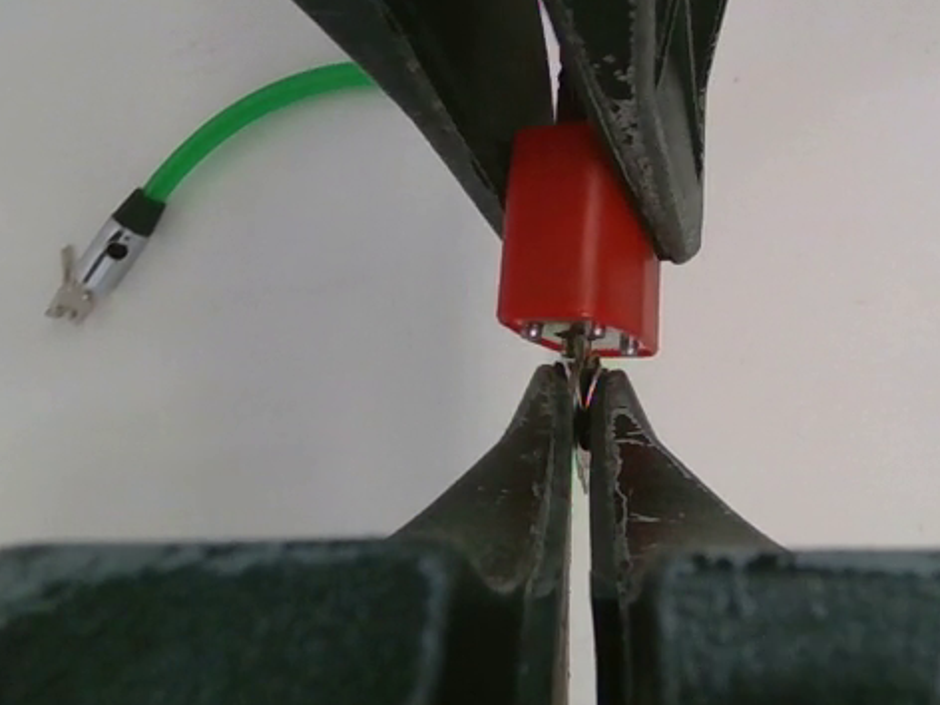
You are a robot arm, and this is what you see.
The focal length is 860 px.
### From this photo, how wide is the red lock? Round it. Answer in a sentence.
I'd put it at 2 cm.

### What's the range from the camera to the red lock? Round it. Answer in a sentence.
The depth is 12 cm.

